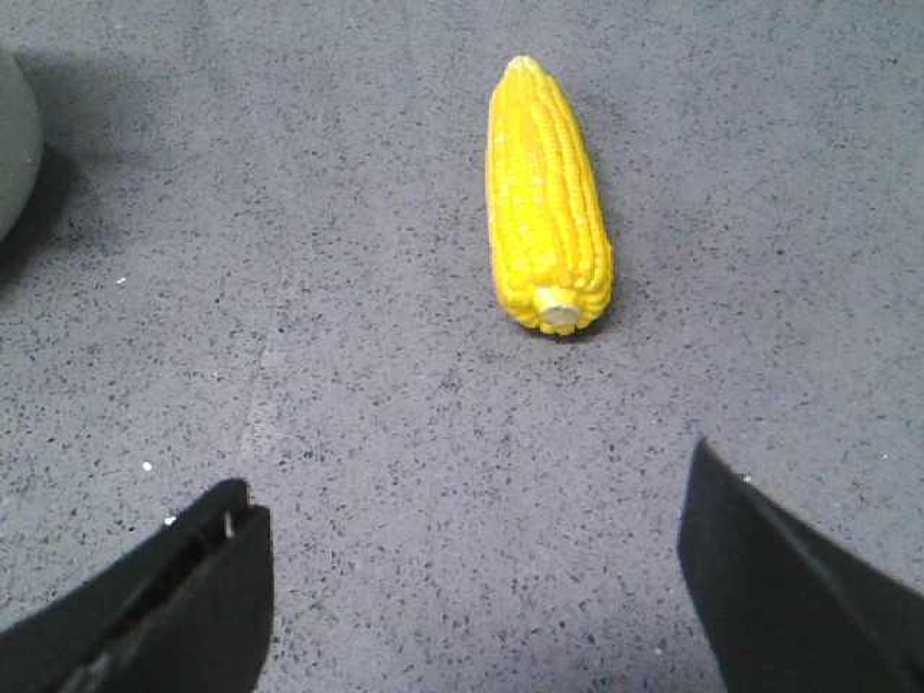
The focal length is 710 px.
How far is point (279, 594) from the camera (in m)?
0.26
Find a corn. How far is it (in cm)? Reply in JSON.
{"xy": [553, 263], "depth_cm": 28.3}
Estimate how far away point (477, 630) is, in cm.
24.5
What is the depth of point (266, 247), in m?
0.36
